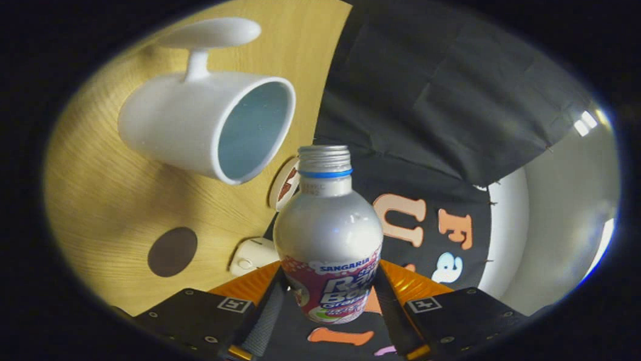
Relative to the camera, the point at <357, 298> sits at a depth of 10.8 centimeters.
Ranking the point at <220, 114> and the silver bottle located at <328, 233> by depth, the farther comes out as the silver bottle located at <328, 233>.
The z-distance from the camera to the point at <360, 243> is 9.2 centimeters.
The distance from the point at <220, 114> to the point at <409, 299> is 13.0 centimeters.
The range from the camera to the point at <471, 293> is 6.1 centimeters.
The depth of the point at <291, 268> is 10.0 centimeters.
